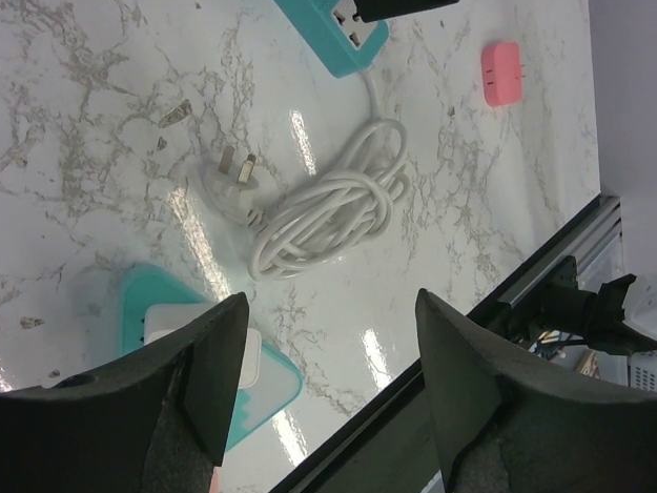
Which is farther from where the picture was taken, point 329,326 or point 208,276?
point 329,326

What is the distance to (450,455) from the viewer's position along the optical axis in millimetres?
105

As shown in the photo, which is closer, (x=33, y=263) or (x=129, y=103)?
(x=33, y=263)

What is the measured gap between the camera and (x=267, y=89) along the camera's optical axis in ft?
0.99

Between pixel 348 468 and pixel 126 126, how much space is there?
1.138 feet

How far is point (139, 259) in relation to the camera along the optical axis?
0.856ft

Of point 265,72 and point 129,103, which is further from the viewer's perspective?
point 265,72

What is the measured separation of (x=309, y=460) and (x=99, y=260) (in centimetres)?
25.0

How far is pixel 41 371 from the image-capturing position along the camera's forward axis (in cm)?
23.6

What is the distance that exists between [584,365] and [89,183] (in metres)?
0.76

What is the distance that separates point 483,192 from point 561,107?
0.22m

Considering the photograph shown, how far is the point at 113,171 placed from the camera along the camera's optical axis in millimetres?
247

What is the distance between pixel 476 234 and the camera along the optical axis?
47.8cm

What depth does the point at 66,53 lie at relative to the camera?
0.23 m

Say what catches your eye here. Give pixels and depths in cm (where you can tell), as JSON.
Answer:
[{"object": "pink two-prong plug", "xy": [499, 73], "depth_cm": 44.4}, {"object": "three-prong plug", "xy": [235, 172]}, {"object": "coiled white cable", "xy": [329, 201]}]

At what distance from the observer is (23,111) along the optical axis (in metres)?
0.22

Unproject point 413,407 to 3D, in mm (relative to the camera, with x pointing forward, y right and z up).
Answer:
(438, 91, -173)

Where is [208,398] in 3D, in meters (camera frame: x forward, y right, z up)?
(0.102, -0.030, -0.038)
